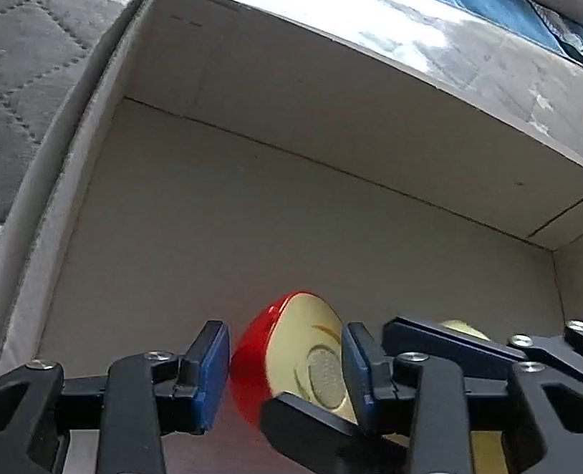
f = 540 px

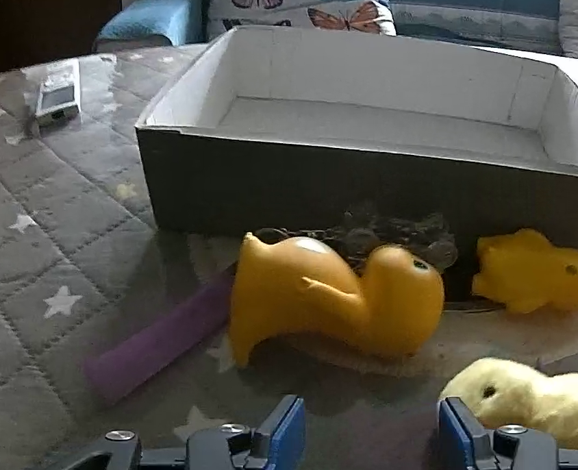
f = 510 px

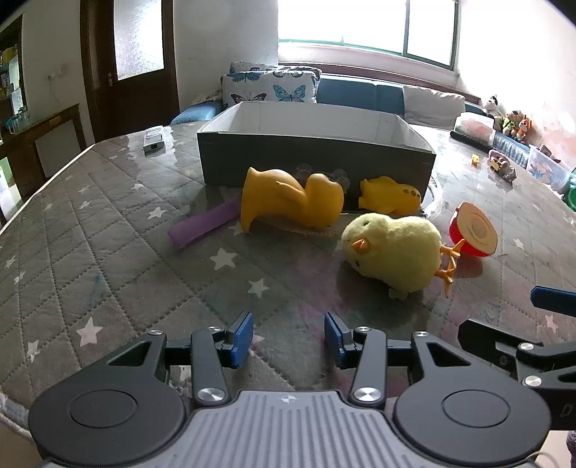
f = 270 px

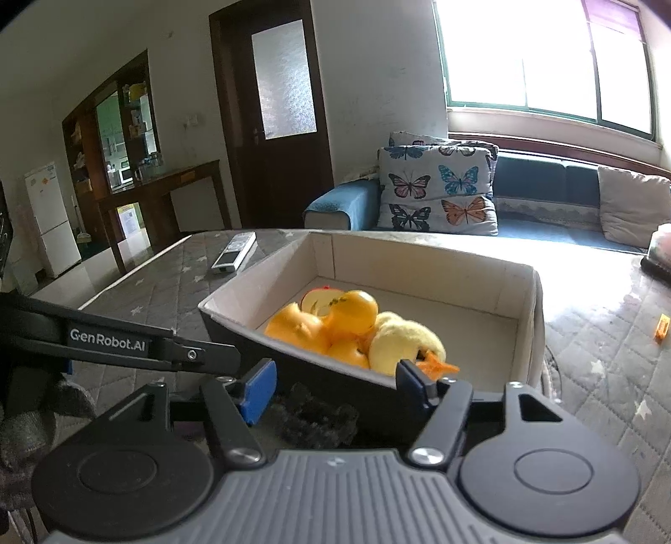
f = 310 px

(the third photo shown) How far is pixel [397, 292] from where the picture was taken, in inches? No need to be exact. It's roughly 7 in from the lens.
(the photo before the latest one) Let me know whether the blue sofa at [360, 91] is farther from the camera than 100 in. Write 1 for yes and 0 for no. 0
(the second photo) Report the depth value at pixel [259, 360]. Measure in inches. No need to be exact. About 9 in.
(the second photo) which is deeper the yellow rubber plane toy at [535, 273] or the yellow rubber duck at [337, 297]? Looks like the yellow rubber plane toy.
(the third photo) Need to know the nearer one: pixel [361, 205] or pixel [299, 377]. I'd say pixel [299, 377].
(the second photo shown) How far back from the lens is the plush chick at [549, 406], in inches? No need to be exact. Somewhere near 6 in.
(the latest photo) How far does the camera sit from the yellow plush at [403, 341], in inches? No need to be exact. Depth: 9 in.
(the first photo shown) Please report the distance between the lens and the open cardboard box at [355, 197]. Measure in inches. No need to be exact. About 10 in.
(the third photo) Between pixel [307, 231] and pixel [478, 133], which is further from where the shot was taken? It's pixel [478, 133].
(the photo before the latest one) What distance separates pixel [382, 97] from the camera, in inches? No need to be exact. The camera is 68 in from pixel [382, 97].
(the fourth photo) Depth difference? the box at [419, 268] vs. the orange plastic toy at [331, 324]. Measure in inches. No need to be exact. By about 3 in.
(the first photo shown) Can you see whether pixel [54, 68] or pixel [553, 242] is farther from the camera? That would be pixel [553, 242].
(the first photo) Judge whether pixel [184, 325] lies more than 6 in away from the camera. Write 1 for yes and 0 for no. 1
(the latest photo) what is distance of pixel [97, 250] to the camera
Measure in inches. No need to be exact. Its depth is about 130 in.
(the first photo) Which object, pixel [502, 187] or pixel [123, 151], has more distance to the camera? Looks like pixel [502, 187].
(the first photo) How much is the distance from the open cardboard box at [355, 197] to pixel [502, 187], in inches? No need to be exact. I'd say 3 in.
